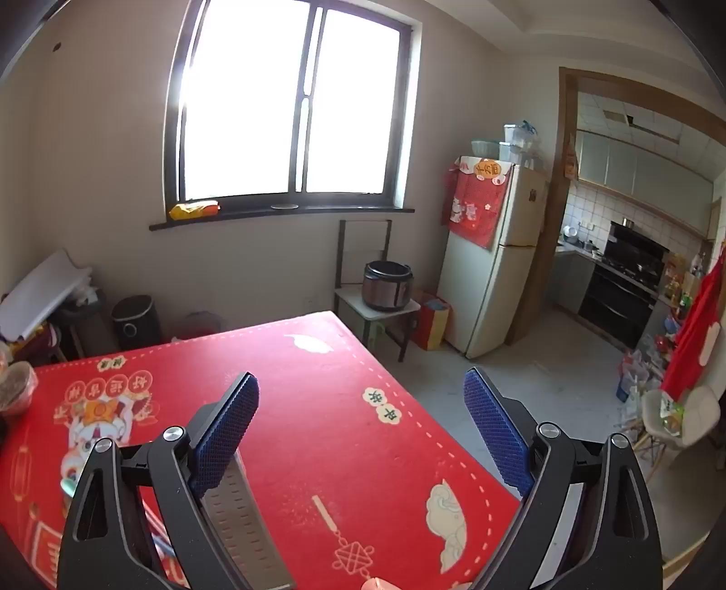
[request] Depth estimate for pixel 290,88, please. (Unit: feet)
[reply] ~3.8 ft
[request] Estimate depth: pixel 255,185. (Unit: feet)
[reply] ~4.4 ft
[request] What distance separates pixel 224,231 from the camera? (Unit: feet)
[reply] ~4.0 ft
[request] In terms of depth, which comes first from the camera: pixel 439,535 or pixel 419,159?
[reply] pixel 439,535
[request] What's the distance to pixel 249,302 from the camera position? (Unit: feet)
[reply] ~4.8 ft
